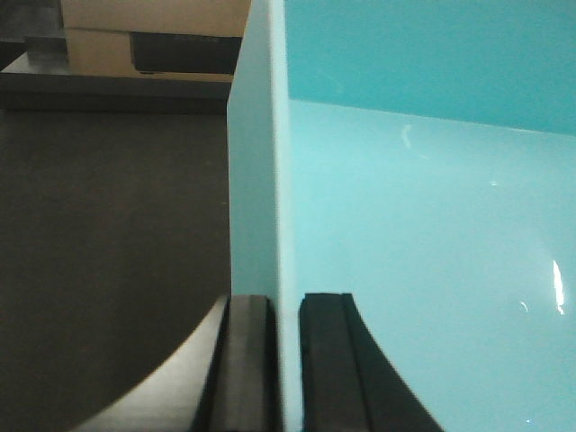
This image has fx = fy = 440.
**Question:** Would you say the spot at pixel (x=273, y=340) or the blue bin located at (x=424, y=270) is farther from the camera?
**Answer:** the blue bin located at (x=424, y=270)

**Question:** Would you say the spot at pixel (x=472, y=51) or the spot at pixel (x=319, y=351) is farther from the camera?
**Answer:** the spot at pixel (x=472, y=51)

**Question:** the spot at pixel (x=365, y=105) further than 30 centimeters from cam
**Answer:** nope

**Question:** How far away from the viewer does the spot at pixel (x=461, y=88) sit? Use cm.
**Answer:** 25.3 centimeters

**Question:** What's the range from the camera to the spot at pixel (x=429, y=177)? Use cm.
**Answer:** 24.9 centimeters

**Question:** What distance separates the spot at pixel (x=357, y=142) from the camera? Use cm.
**Answer:** 24.7 centimeters

